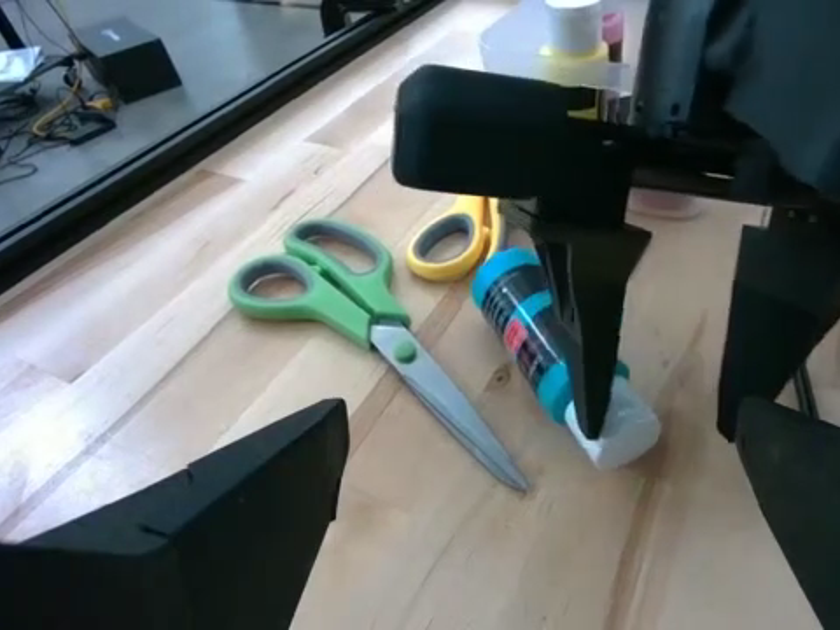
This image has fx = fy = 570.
quick check: the yellow-handled scissors @ column 473, row 219 left or right of the tool tip

Left, judging by the image.

With a tolerance of 4 centimeters, is the gripper pointed at the green scissors @ column 347, row 300?

no

Along the approach direction, how far is the yellow-handled scissors @ column 473, row 219 past the fingertips in centimetres?

21.0 centimeters from the fingertips.

Report the depth value at the green scissors @ column 347, row 300. Measure in centimetres.

Depth: 27.2 centimeters.

